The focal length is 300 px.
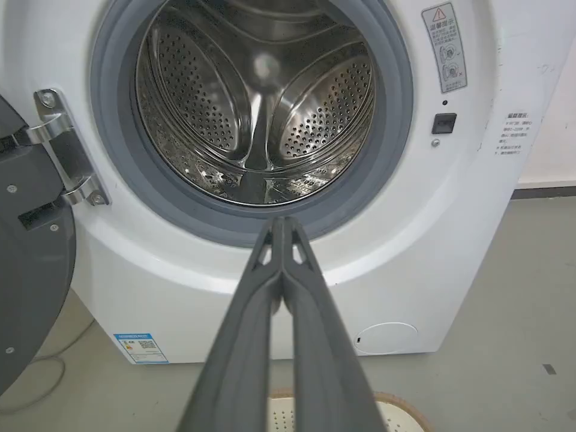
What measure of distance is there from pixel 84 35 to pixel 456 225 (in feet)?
1.50

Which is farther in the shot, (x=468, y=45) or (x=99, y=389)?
(x=99, y=389)

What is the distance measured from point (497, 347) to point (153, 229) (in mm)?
695

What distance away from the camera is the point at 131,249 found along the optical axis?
41.2 centimetres

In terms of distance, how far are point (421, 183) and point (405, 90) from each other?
0.12 m

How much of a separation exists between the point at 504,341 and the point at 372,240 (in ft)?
1.47

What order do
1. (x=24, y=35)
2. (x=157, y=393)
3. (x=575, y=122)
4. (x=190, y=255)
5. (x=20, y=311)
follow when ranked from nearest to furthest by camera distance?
(x=24, y=35) → (x=20, y=311) → (x=190, y=255) → (x=157, y=393) → (x=575, y=122)

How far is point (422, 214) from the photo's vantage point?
381 millimetres

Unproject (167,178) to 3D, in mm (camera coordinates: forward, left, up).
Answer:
(415, 173, 53)

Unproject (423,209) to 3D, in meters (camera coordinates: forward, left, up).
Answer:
(0.379, -0.175, 0.008)

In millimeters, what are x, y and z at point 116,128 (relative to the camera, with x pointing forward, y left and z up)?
(314, 188, 96)

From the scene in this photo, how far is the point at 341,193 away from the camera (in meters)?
0.40

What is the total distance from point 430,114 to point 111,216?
410 mm

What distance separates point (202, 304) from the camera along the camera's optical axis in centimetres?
46.8

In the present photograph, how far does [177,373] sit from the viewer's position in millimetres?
604

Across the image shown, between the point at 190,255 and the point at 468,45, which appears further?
the point at 190,255

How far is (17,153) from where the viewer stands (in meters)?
0.27

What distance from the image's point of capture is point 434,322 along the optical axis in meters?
0.51

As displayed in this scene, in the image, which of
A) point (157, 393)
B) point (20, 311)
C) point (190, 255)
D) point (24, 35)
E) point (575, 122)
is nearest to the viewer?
point (24, 35)

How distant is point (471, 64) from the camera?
276mm

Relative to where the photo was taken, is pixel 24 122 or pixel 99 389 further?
pixel 99 389

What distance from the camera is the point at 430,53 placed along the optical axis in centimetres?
27.3

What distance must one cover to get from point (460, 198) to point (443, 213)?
2.6 centimetres
